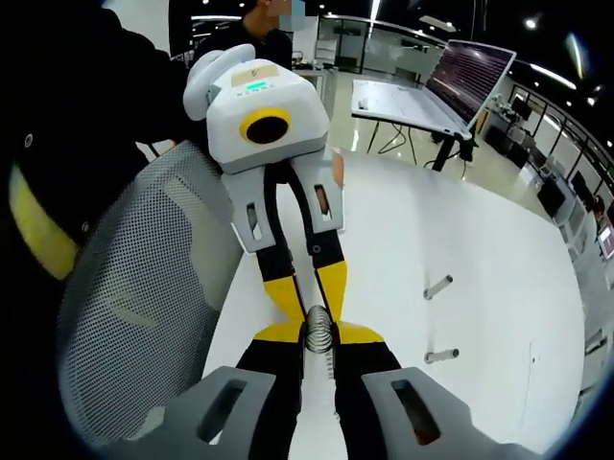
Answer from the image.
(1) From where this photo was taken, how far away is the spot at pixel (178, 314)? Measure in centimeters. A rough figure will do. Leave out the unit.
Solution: 19
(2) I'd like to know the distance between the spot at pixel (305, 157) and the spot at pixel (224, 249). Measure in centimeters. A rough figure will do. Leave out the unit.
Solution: 19
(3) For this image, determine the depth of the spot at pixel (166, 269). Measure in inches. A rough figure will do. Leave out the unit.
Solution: 7
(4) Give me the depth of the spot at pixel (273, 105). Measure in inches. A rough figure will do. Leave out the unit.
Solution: 3
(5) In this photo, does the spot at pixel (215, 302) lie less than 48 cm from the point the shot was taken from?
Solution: yes
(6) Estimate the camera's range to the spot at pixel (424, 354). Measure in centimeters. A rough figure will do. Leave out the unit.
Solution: 20
